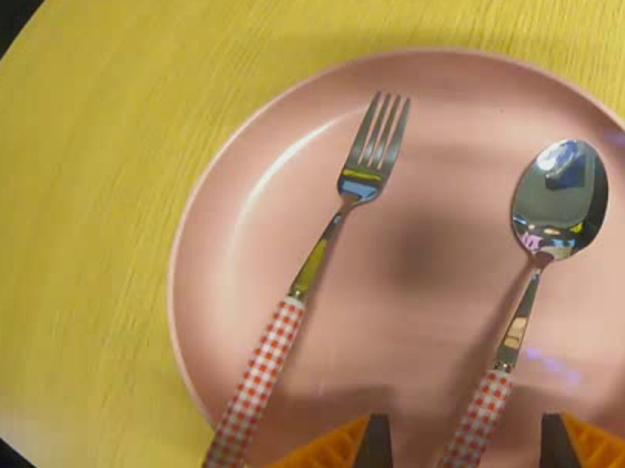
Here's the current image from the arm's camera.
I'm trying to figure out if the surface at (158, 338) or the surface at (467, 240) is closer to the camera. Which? the surface at (467, 240)
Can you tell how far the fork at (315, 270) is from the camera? 196 mm
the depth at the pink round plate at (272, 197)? 219 mm
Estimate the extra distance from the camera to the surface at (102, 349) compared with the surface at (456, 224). 54 mm
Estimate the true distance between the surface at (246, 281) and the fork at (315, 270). 33 mm
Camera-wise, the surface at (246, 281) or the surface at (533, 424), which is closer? the surface at (533, 424)
